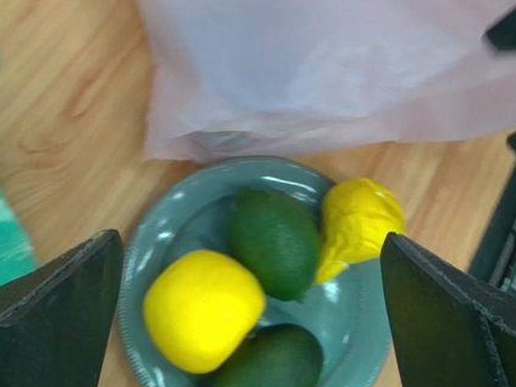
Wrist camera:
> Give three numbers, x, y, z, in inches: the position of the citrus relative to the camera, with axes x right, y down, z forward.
(-1.3, 3.1, 12.9)
